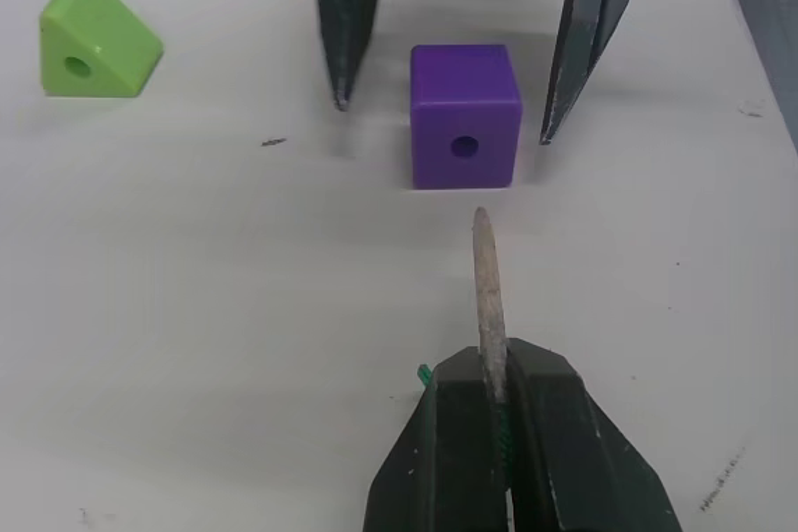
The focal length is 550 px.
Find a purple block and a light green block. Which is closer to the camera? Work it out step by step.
Purple block: pixel (465, 92), depth ≈ 14.0 cm
Light green block: pixel (99, 50), depth ≈ 17.3 cm
Comparison: 14.0 < 17.3
Closer to the camera: purple block
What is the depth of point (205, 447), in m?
0.114
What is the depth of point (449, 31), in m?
0.204
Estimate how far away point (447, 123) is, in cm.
14.1
